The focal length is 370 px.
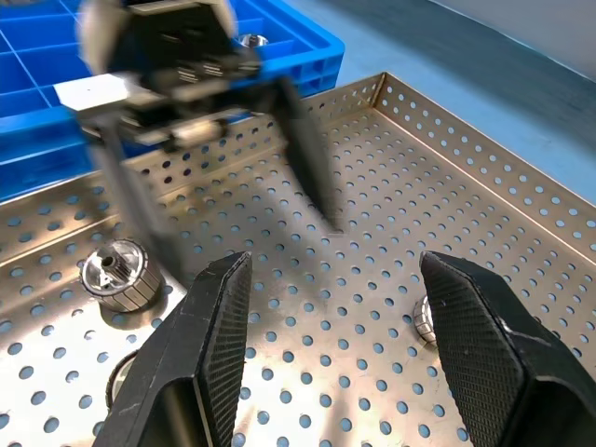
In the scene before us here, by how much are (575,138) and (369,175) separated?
0.281m

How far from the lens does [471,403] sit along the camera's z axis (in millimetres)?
74

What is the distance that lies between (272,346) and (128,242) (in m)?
0.097

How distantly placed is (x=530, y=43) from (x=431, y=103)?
0.364 meters

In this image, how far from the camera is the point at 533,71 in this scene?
1.682ft

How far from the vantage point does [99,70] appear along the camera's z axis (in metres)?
0.143

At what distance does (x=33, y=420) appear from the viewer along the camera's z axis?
164 millimetres

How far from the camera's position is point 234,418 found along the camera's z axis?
78mm

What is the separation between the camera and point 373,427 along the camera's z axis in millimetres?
187

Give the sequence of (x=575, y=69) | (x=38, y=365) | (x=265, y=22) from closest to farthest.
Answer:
(x=38, y=365)
(x=265, y=22)
(x=575, y=69)

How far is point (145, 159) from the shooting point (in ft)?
0.750

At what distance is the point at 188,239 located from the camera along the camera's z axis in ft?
0.784

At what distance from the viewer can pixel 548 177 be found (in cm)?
28.9

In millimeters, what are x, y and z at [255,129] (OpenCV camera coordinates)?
(-29, -74, 281)

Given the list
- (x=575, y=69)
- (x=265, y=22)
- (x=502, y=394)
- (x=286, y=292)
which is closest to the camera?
(x=502, y=394)

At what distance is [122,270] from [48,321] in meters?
0.049

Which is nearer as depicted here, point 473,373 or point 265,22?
point 473,373

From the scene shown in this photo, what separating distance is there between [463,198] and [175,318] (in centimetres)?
29.9

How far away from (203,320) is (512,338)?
0.055 meters

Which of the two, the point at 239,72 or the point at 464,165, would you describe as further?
the point at 464,165

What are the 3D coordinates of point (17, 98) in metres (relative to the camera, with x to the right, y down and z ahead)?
(-0.186, -0.086, 0.242)

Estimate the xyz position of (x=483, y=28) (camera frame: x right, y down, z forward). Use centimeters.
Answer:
(31.1, -32.5, 59.0)

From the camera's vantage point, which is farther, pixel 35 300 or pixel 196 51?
pixel 35 300
